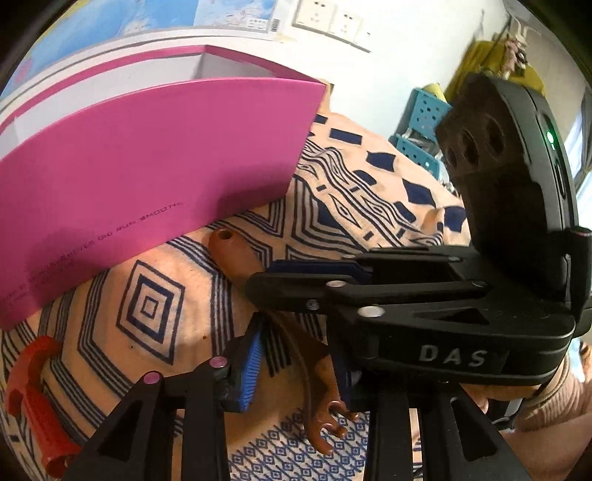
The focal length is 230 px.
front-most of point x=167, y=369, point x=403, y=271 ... point x=167, y=369
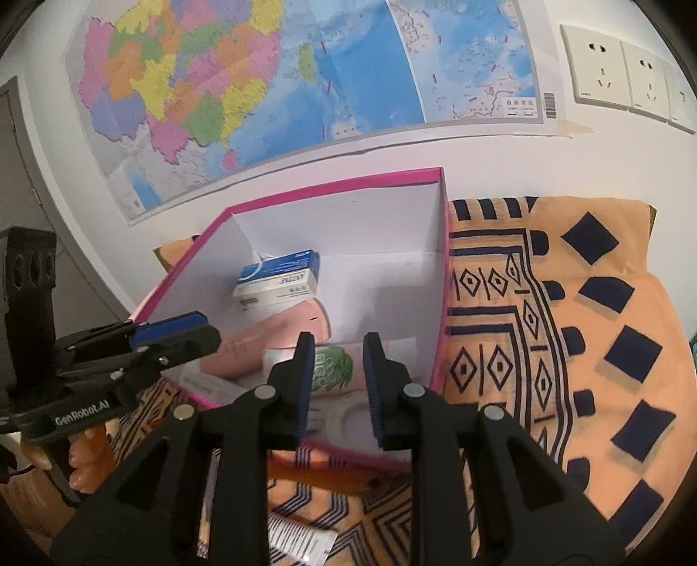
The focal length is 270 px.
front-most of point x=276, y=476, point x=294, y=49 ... point x=276, y=476
